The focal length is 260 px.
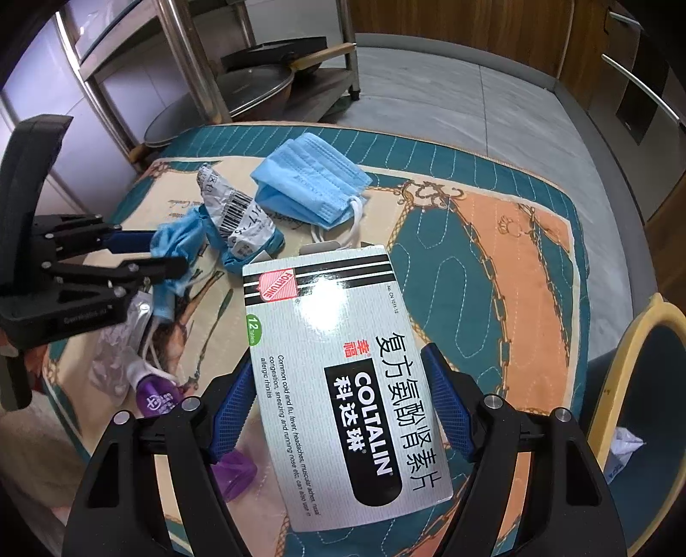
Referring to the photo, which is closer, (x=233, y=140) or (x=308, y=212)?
(x=308, y=212)

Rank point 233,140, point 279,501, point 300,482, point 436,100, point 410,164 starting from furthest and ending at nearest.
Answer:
1. point 436,100
2. point 233,140
3. point 410,164
4. point 279,501
5. point 300,482

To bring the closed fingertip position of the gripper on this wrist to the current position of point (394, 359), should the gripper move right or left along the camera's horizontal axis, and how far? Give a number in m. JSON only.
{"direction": "right", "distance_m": 0.019}

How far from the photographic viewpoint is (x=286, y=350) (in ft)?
0.338

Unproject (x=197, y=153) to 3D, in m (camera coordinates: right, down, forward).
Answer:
(-0.175, -0.156, 0.253)

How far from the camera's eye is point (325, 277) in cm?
11.7

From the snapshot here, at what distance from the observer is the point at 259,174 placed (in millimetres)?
173

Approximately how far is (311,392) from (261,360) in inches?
0.94

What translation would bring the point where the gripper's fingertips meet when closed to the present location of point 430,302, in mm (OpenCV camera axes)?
(51, -25, 24)

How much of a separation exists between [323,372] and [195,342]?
0.110 metres

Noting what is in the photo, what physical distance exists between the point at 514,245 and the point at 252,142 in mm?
266

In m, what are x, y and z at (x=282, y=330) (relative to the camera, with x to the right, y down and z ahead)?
(-0.025, 0.019, 0.106)

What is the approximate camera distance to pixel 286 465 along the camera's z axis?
0.082 meters

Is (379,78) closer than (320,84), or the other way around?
(320,84)

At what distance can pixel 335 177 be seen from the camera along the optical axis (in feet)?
0.587

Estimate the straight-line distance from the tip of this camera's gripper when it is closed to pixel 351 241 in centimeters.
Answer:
8.1

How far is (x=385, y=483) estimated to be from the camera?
0.079 m

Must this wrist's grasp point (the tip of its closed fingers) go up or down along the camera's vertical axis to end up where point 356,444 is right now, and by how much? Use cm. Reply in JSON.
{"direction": "down", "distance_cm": 2.5}

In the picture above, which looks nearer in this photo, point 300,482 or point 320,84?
point 300,482

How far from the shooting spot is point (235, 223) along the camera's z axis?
0.158m

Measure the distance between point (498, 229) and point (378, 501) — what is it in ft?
0.596

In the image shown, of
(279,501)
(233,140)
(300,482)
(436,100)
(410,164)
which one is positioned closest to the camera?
(300,482)

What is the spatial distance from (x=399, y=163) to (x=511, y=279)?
12.8 cm

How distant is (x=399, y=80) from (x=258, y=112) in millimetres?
722

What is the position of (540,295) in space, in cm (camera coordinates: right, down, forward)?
(13.1, 0.8, 14.0)

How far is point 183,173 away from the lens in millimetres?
243

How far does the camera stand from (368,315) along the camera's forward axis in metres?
0.111
